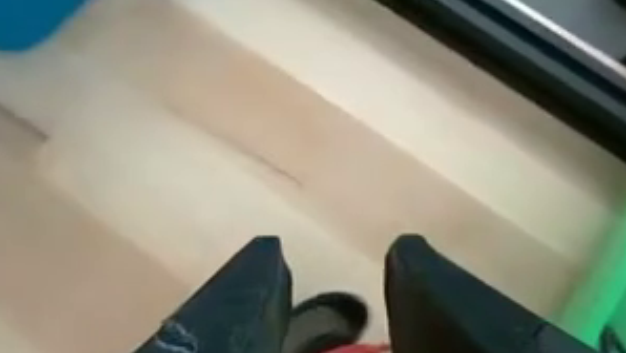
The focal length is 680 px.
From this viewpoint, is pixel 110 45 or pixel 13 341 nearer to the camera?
pixel 13 341

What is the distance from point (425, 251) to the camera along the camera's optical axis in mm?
100

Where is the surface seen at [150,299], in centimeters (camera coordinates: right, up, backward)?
(-5.3, -4.0, -22.0)

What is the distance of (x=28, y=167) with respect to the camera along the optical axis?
0.228 metres

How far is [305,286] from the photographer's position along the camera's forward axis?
23.3 centimetres

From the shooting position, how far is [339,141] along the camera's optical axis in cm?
25.6

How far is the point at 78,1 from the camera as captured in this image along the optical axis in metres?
0.247

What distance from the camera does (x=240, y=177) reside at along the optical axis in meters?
0.242

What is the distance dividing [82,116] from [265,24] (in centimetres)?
8.0

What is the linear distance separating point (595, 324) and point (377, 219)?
84 millimetres

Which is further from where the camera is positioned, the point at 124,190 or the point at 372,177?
the point at 372,177

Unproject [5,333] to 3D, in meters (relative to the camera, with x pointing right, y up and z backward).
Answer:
(-0.095, -0.048, -0.207)

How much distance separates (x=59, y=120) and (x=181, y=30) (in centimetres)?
5.8

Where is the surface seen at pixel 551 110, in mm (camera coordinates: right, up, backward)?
(95, 27, -278)

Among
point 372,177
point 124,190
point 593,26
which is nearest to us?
point 124,190

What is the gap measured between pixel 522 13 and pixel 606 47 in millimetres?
1266

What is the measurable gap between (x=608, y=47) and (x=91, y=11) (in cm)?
135.9

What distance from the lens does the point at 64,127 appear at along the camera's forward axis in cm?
23.5

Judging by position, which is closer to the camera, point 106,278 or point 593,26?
point 106,278

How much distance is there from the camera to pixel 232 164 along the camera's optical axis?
24.3cm

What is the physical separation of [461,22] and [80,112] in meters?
0.148

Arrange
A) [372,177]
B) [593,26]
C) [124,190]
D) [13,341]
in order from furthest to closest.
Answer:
[593,26], [372,177], [124,190], [13,341]

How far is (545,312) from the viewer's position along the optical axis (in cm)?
24.6
